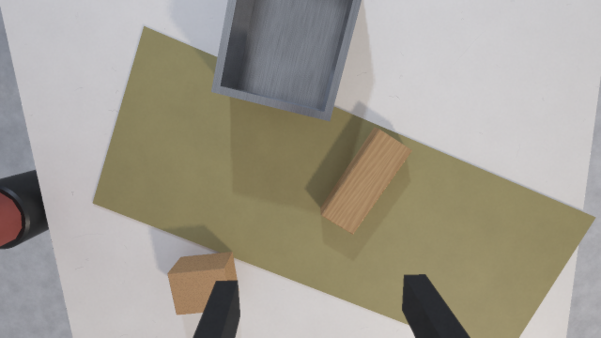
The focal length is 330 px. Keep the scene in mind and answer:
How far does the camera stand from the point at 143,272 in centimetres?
45.8

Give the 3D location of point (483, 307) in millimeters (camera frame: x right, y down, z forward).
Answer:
(252, 191, 455)

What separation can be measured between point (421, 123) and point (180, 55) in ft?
0.995

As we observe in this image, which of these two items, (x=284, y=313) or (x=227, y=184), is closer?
(x=227, y=184)

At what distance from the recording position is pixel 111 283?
0.462 m

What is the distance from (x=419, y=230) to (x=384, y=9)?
0.277m

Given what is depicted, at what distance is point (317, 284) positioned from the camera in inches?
17.83

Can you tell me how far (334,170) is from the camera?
419 mm

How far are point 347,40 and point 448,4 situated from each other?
15.8 cm

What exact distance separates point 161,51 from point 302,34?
169mm

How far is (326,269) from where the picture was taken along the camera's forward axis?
44.8 cm

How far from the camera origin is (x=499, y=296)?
1.479ft

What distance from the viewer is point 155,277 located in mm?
459

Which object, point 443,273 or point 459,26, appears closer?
point 459,26

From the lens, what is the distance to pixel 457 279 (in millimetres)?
447

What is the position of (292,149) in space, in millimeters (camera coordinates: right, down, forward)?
(-10, -24, 415)

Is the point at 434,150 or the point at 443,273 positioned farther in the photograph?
the point at 443,273
